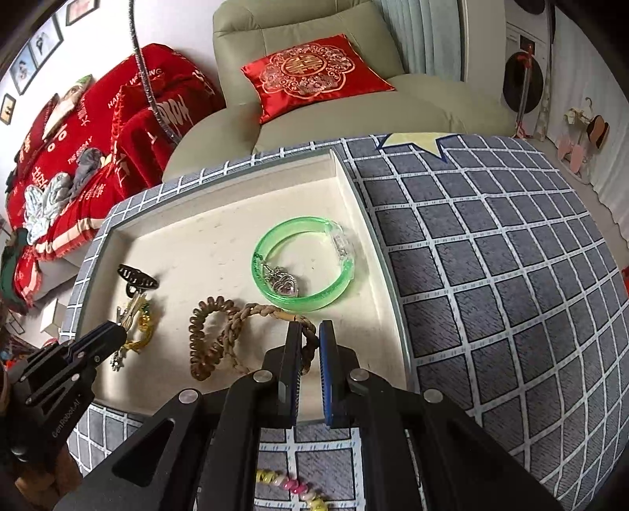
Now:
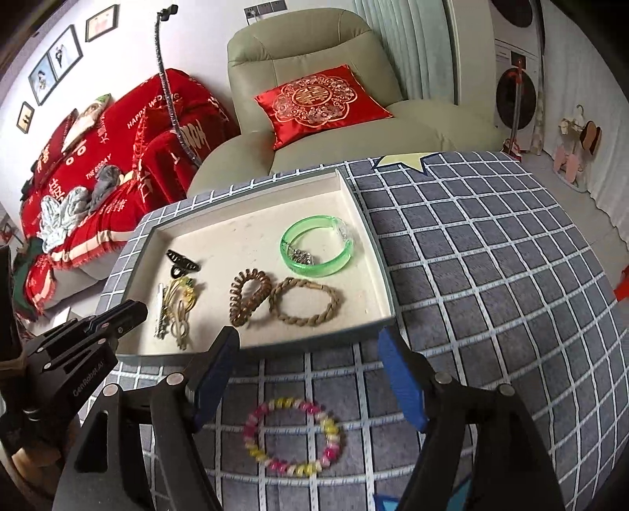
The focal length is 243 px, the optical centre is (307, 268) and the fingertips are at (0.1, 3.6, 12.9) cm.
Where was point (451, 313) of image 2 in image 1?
[478, 365]
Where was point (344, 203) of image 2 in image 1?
[342, 195]
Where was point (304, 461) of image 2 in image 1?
out of view
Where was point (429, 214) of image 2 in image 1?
[453, 216]
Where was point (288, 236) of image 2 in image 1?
[264, 246]
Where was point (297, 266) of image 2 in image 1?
[275, 298]
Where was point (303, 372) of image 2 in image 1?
[284, 443]
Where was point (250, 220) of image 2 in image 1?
[221, 217]
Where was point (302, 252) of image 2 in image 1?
[282, 272]
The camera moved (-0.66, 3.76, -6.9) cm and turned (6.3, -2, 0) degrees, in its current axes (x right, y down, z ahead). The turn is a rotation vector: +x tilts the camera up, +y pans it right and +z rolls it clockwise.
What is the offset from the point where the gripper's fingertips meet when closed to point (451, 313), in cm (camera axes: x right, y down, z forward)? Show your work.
In image 1: (478, 365)
Lens distortion: too large to triangulate
Depth ≈ 17.4 cm
Right of the camera ≈ 12.0 cm
Down from the camera ≈ 3.8 cm
Offset = (right, down, depth) - fingertips = (12.0, 3.8, 17.4) - (0.1, 3.6, 12.9) = (11.9, 0.2, 4.5) cm
Between the fingers? no
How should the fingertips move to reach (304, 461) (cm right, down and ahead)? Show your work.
In image 1: out of view, so can't triangulate
Depth ≈ 13.1 cm
Right of the camera ≈ -0.2 cm
Down from the camera ≈ 13.6 cm
Offset = (right, down, depth) - fingertips = (-0.2, 13.6, 13.1) - (0.1, 3.6, 12.9) = (-0.3, 10.0, 0.2) cm
Between the fingers? no
